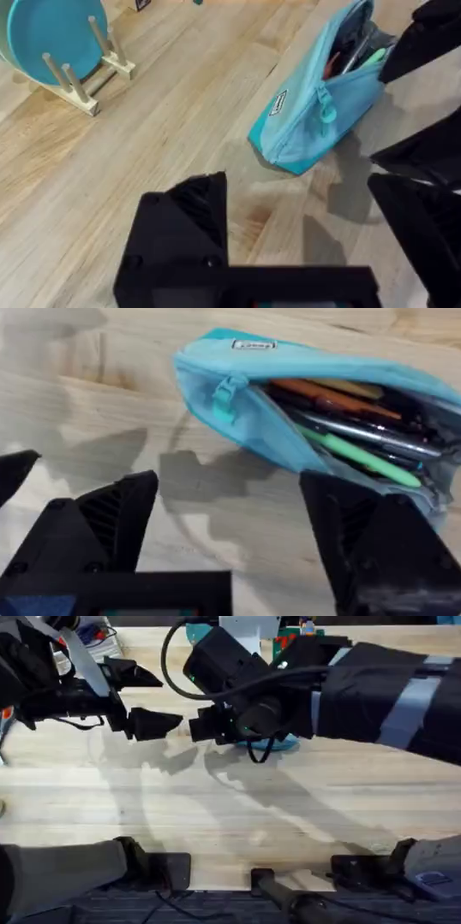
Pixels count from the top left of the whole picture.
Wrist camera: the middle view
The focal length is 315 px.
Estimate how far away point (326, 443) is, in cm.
23.4
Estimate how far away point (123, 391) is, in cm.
29.3
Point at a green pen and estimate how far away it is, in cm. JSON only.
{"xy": [360, 454], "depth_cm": 23.4}
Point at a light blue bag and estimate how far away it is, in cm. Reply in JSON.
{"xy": [231, 357], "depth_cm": 20.6}
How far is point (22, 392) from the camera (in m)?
0.300
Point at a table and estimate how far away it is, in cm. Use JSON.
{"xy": [49, 400], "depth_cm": 30.0}
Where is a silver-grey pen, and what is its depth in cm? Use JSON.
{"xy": [367, 434], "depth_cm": 23.6}
